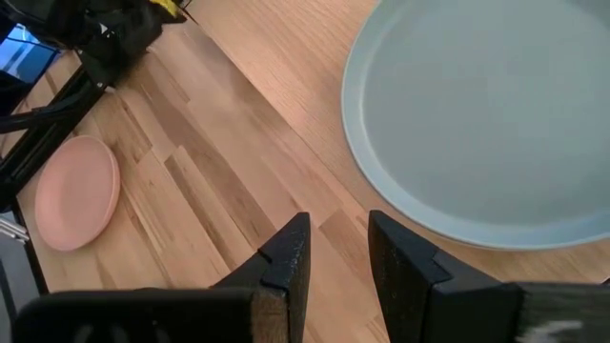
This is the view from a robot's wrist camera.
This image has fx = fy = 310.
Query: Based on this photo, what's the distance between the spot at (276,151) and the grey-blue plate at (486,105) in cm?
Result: Approximately 28.1 centimeters.
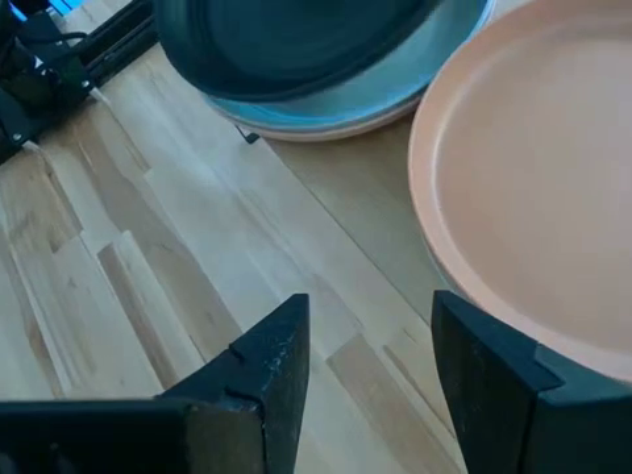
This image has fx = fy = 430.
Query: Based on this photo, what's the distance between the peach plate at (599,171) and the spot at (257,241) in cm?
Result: Approximately 29.8 centimeters.
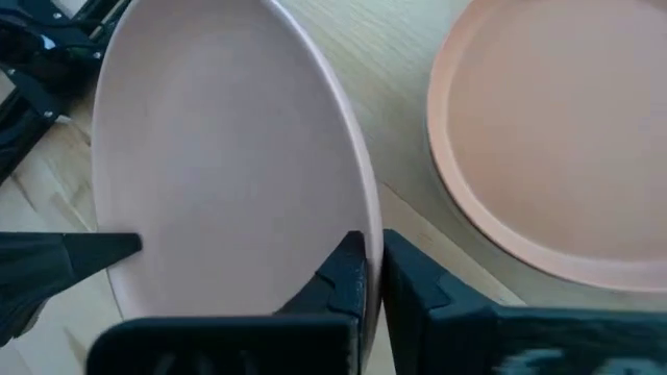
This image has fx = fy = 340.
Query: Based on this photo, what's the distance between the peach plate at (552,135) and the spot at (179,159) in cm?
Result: Approximately 21.0 centimeters.
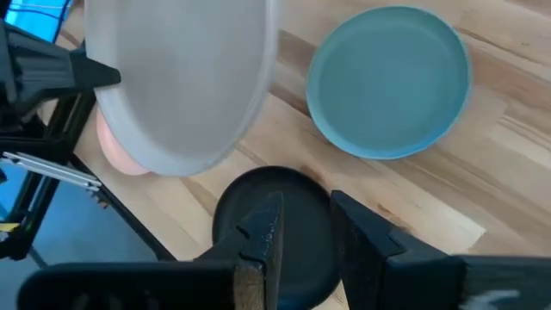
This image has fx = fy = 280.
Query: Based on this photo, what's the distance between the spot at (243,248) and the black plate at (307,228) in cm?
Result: Approximately 33.1 centimeters.
